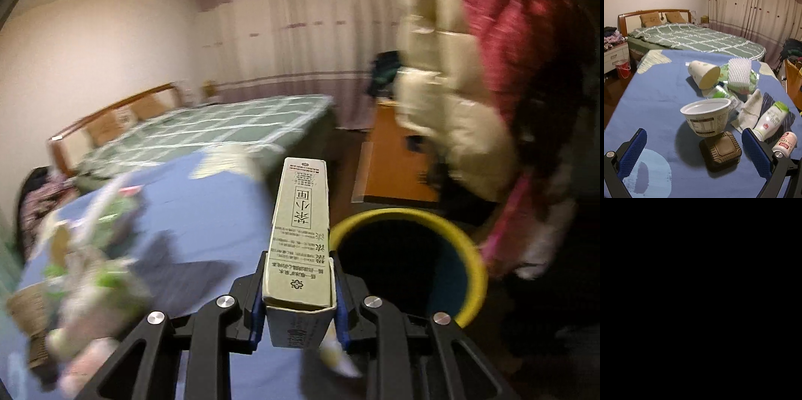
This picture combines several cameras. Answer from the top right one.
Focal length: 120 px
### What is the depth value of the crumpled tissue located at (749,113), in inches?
10.0 inches.

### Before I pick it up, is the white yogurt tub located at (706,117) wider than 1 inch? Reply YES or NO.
YES.

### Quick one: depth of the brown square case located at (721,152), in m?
0.176 meters.

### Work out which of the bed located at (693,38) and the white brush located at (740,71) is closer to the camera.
The white brush.

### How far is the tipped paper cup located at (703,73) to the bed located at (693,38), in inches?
58.6 inches.

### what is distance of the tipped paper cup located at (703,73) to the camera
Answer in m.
0.313 meters.

